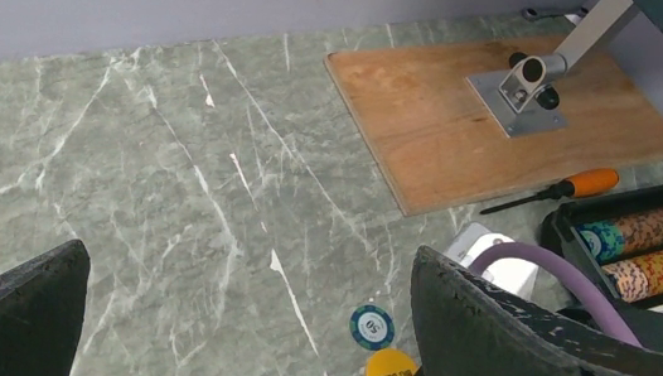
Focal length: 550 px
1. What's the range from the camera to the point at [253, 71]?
Roughly 60.9cm
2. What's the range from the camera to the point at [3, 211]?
Roughly 42.9cm
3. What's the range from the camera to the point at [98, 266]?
Roughly 43.1cm
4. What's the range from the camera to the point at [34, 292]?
Roughly 10.7cm
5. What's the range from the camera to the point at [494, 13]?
Roughly 82.0cm
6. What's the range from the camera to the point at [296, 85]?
Roughly 61.8cm
